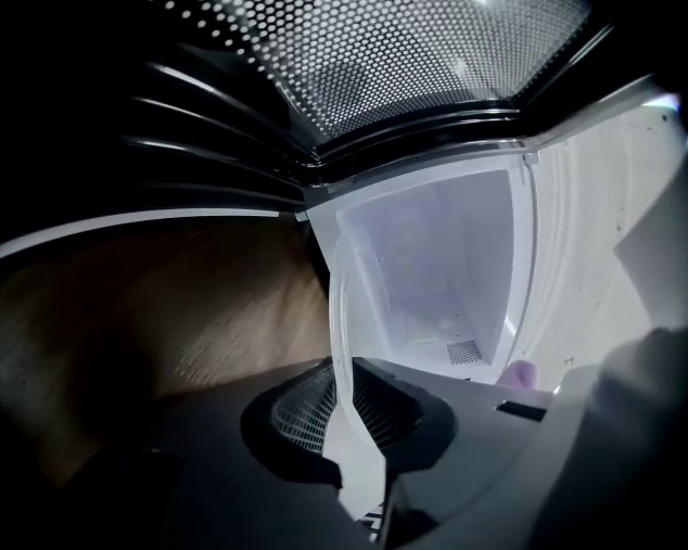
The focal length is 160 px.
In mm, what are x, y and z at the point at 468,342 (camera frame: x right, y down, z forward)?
(233, 125, 252)

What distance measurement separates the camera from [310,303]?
0.581ft

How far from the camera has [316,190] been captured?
10.7 centimetres

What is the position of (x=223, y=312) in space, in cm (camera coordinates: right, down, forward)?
(-7.4, 2.3, 8.5)

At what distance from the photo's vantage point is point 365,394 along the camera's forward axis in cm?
8.8

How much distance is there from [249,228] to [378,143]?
4.24 inches

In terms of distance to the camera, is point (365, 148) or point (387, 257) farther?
point (387, 257)

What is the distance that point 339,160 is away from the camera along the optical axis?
8.9cm

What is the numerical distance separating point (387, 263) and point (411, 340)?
0.211m

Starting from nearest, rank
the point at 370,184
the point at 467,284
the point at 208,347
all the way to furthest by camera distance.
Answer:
the point at 208,347 → the point at 370,184 → the point at 467,284

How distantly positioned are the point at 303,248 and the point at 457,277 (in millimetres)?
379

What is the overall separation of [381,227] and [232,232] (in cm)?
36.1

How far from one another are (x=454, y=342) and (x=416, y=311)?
128 mm

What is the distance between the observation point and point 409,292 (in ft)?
1.478

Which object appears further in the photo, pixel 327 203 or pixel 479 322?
pixel 479 322

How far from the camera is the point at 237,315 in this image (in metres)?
0.094

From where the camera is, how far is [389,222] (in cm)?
39.7

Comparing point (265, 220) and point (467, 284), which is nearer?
point (265, 220)

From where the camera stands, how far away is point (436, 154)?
0.087m

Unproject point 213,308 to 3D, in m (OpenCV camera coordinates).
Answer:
(-0.076, 0.019, 0.080)

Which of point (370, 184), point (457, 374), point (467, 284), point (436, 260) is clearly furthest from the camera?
point (436, 260)

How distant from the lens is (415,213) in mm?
372

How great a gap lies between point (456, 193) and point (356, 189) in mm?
280
